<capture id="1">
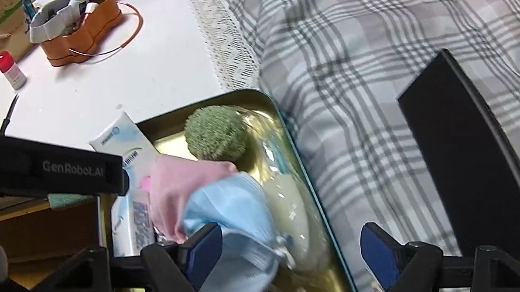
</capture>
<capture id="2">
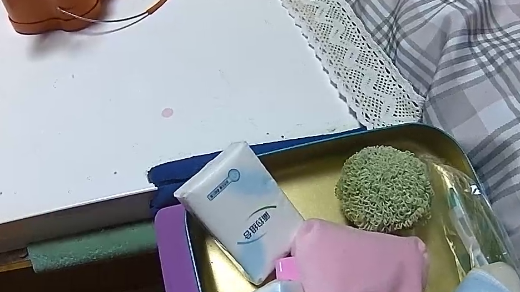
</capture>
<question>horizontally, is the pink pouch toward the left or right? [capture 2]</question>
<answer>right</answer>
